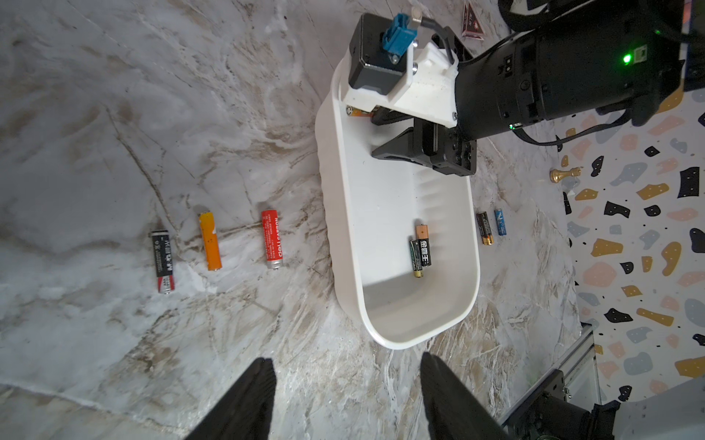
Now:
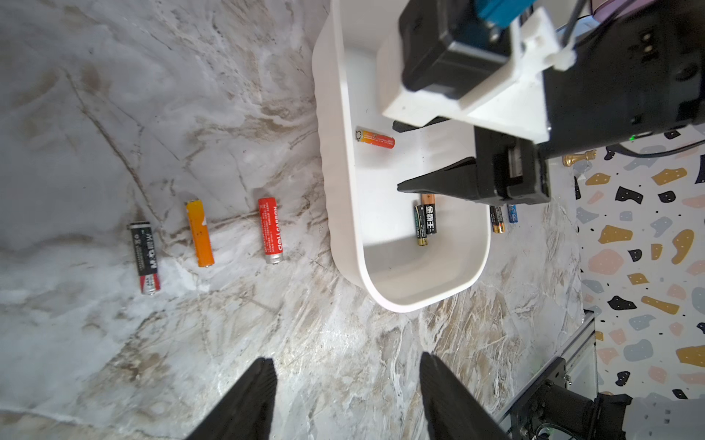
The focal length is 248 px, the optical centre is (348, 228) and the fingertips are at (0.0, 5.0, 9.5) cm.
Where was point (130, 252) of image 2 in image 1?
[150, 256]
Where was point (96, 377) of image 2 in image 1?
[115, 367]
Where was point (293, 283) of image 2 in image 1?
[291, 288]
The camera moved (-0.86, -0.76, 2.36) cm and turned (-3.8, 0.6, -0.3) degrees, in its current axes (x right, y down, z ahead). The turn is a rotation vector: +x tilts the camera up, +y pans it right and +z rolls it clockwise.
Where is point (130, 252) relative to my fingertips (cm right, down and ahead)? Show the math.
Match in image 1: (150, 256)
Lens distortion: small
With the camera's turn undone = (150, 256) rotated by (3.8, -0.6, 0.3) degrees = (147, 239)
Disparity in x = 147 - 130 = 17 px
Pixels from centre = 147 - 348 = -201 px
Depth = (focal length * move right - pixels from centre * move ahead) / disparity = (248 * (-0.86) - (-201) * 2.36) / 17 = (-213.28 - (-474.36)) / 17 = 261.08 / 17 = 15.4 cm
Right of the camera: about -13.6 cm
Down from the camera: about 1.3 cm
Offset = (right, down, depth) - fingertips = (-13.6, 1.3, 15.4) - (0.0, 5.0, 9.5) = (-13.6, -3.7, 5.9) cm
Between the fingers? no
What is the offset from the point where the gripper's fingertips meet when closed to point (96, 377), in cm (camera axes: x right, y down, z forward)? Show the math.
Match in image 1: (115, 367)
Lens distortion: small
With the camera's turn undone = (115, 367) rotated by (3.8, -0.6, 0.3) degrees = (117, 346)
Disparity in y = 346 - 377 = -31 px
Pixels from centre = 346 - 228 = 118 px
Depth = (focal length * move down - pixels from centre * move ahead) / disparity = (248 * (-0.76) - 118 * 2.36) / (-31) = (-188.48 - 278.48) / (-31) = -466.96 / (-31) = 15.1 cm
Right of the camera: about -15.5 cm
Down from the camera: about 8.5 cm
Offset = (right, down, depth) - fingertips = (-15.5, 8.5, 15.1) - (0.0, 5.0, 9.5) = (-15.5, 3.5, 5.6) cm
Between the fingers? no
